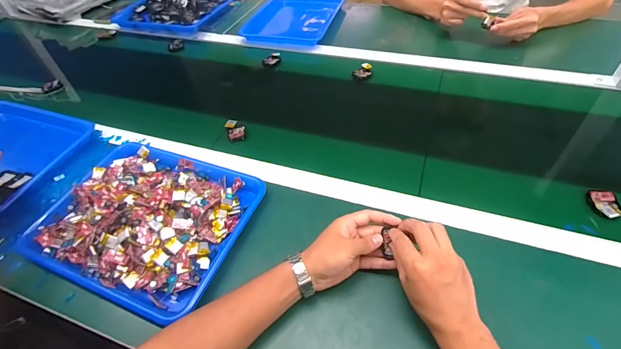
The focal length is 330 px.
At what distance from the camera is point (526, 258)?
0.455 m

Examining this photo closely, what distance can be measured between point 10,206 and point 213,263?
392 mm

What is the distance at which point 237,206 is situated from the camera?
21.72 inches

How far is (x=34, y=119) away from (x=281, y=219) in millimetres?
632

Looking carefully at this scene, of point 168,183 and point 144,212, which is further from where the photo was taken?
point 168,183

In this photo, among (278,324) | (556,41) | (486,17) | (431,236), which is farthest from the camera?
(556,41)

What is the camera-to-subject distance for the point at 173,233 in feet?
1.675

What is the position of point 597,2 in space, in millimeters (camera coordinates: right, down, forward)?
(721, -431, 794)

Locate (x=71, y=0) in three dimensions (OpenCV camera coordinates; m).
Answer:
(-0.754, -0.549, 1.044)

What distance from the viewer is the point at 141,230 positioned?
0.503 meters

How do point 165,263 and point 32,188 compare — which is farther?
point 32,188

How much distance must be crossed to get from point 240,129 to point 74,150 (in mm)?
322

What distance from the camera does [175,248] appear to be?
49.7 cm

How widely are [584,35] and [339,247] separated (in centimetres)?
103.2

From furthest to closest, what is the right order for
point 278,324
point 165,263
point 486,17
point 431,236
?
point 486,17 > point 165,263 > point 278,324 > point 431,236

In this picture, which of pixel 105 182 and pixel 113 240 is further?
pixel 105 182

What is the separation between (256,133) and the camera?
672mm

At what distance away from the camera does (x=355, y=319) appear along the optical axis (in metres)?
0.432

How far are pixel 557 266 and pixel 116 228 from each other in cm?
62.4

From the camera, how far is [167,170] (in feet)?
1.978

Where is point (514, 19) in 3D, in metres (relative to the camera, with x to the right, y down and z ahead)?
(0.473, -0.359, 0.742)

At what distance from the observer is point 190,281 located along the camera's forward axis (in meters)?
0.475

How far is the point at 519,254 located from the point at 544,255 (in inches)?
1.22
